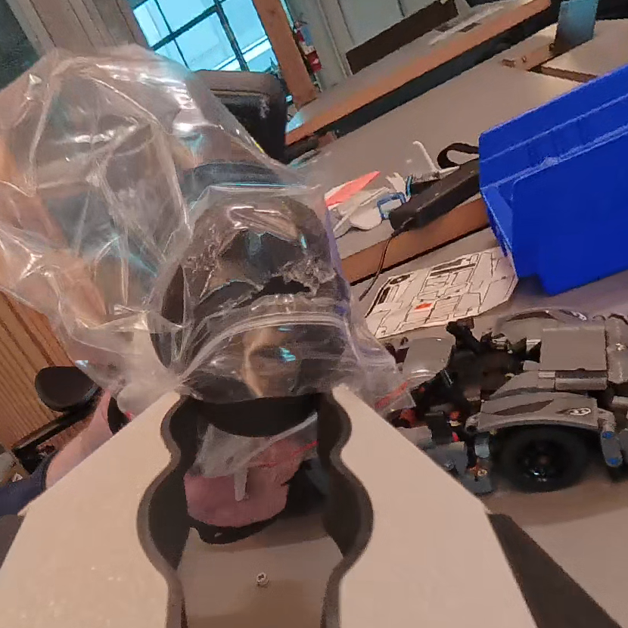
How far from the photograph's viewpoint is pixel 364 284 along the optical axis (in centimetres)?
76.8

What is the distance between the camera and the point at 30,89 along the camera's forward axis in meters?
0.160

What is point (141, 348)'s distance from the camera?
0.445 feet

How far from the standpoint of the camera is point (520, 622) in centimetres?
7.2

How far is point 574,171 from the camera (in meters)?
0.485

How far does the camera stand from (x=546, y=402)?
321 mm

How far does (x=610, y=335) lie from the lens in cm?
36.2

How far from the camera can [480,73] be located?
5.512 feet
